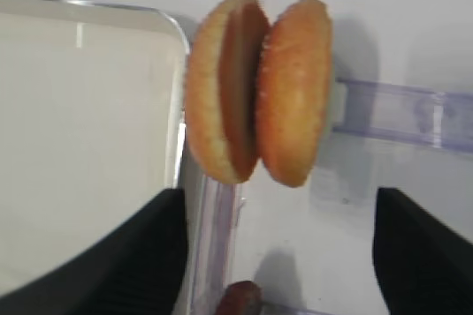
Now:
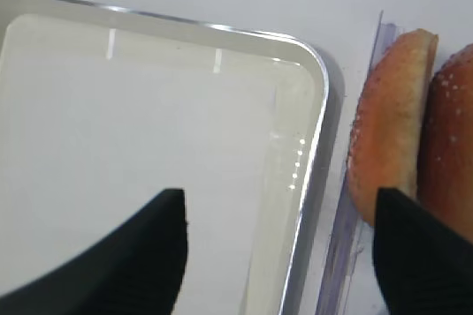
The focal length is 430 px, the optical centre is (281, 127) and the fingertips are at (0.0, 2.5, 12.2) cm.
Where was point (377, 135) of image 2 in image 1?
[189, 95]
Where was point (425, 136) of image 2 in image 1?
[253, 93]
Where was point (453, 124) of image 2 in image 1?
[262, 81]
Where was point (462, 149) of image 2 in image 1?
[269, 102]
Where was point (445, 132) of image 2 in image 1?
[259, 88]
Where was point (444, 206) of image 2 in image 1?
[263, 154]
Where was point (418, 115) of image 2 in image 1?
[218, 74]
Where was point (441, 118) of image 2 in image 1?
[258, 75]
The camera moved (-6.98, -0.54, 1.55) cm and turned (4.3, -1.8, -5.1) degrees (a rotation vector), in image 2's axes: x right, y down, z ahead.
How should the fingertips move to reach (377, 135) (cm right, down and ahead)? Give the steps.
In image 1: (189, 95)
Lens distortion: small
Corrected for the turn = (189, 95) rotated by (-4.3, 1.8, 5.1) degrees = (205, 120)
Parallax in x = 205 - 377 = -172 px
Pixels from centre = 205 - 281 = -76 px
Depth = (focal length · move right - pixels from centre · move ahead) / parallax = (430 · (-6.98) - (-76) · 1.55) / (-172) = (-3001.4 - (-117.8)) / (-172) = -2883.6 / (-172) = 16.8 cm
Right of the camera = (x - centre x) · depth / focal length = (377 - 281) · 16.8 / 430 = 3.8 cm
Down from the camera = (y - centre y) · depth / focal length = (135 - 127) · 16.8 / 430 = 0.3 cm
Offset = (right, down, depth) - fingertips = (3.8, 0.3, 16.8) - (0.0, 2.5, 12.2) = (3.8, -2.2, 4.6) cm
Between the fingers? no
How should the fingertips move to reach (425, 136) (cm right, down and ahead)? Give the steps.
In image 1: (253, 93)
Lens distortion: small
Corrected for the turn = (253, 93) rotated by (-4.3, 1.8, 5.1) degrees = (268, 124)
Parallax in x = 268 - 425 = -157 px
Pixels from centre = 268 - 281 = -13 px
Depth = (focal length · move right - pixels from centre · move ahead) / parallax = (430 · (-6.98) - (-13) · 1.55) / (-157) = (-3001.4 - (-20.15)) / (-157) = -2981.25 / (-157) = 19.0 cm
Right of the camera = (x - centre x) · depth / focal length = (425 - 281) · 19.0 / 430 = 6.4 cm
Down from the camera = (y - centre y) · depth / focal length = (136 - 127) · 19.0 / 430 = 0.4 cm
Offset = (right, down, depth) - fingertips = (6.4, 0.4, 19.0) - (0.0, 2.5, 12.2) = (6.4, -2.1, 6.8) cm
Between the fingers? no
